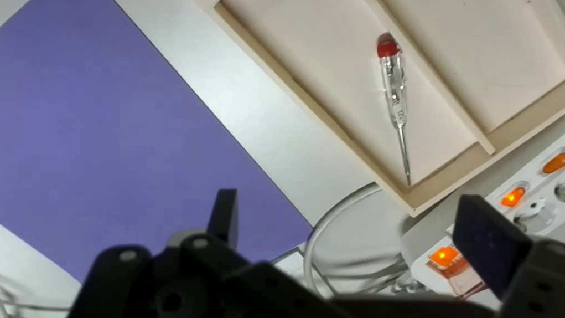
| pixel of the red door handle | not visible |
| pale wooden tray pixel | (299, 90) |
